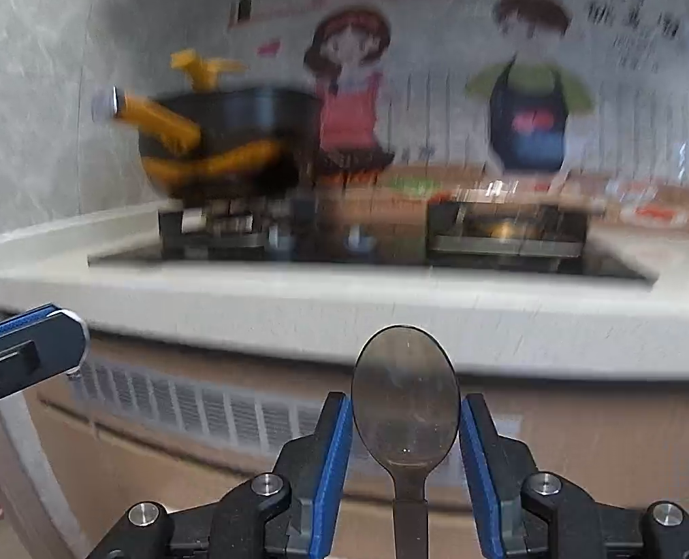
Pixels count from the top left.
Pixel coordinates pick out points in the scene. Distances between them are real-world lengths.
- spatial distance the spot at pixel <149, 336> to the spot at pixel <275, 274>: 16.8 centimeters
- the spot at pixel <489, 526> depth estimate: 6.7 centimeters
- farther of the spot at pixel <553, 414> and the spot at pixel <201, 393>: the spot at pixel <201, 393>
- 3D distance between the spot at pixel <628, 459> and the spot at pixel <82, 430>: 70.4 centimeters
- closest to lens, the spot at pixel <82, 430> or the spot at pixel <149, 336>: the spot at pixel <149, 336>
